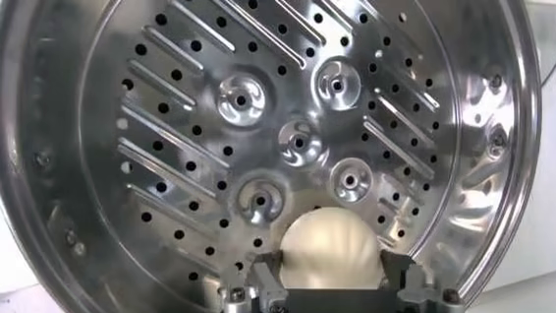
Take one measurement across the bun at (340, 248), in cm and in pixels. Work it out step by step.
True span: about 7.3 cm
Opposite edges: (280, 248), (379, 248)
Apparent span = 379 - 280 = 99 px
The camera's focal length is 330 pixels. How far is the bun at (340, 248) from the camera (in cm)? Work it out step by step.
Depth = focal length * true span / apparent span = 330 * 7.3 / 99 = 24.3 cm
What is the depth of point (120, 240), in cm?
20.8
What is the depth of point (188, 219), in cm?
23.0
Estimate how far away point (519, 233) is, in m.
0.545
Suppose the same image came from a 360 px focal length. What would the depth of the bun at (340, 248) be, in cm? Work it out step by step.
Depth = focal length * true span / apparent span = 360 * 7.3 / 99 = 26.5 cm
